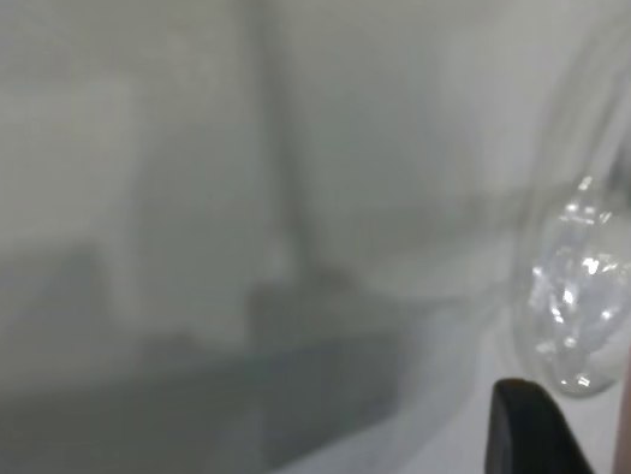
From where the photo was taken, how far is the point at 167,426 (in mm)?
99

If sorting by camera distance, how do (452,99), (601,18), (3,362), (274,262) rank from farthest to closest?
1. (601,18)
2. (452,99)
3. (274,262)
4. (3,362)

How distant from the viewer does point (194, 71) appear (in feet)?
0.29

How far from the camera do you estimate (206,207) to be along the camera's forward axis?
0.09m

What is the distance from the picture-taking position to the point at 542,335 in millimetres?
177

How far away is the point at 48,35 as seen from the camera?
0.07 metres

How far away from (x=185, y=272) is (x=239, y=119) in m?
0.02

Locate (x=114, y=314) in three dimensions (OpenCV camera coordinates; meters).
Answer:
(-0.024, 0.009, 0.088)

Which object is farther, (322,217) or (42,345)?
(322,217)

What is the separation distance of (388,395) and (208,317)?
50 mm

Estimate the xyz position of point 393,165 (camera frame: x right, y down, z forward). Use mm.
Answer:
(13, -12, 120)

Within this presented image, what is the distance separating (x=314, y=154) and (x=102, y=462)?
0.164 feet

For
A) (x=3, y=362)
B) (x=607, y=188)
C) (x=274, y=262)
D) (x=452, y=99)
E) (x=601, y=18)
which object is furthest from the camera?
(x=607, y=188)

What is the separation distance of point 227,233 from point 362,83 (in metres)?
0.03

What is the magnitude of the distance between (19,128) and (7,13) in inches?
0.42

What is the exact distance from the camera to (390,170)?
11.9 cm

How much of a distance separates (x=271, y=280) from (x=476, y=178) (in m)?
0.05

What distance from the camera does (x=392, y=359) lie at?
0.437 ft

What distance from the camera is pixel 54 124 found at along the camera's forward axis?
0.08 meters

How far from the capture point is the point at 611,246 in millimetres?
193

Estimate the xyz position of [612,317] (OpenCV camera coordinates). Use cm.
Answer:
(8.3, 2.3, 20.6)

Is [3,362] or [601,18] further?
[601,18]

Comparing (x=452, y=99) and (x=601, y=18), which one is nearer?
(x=452, y=99)
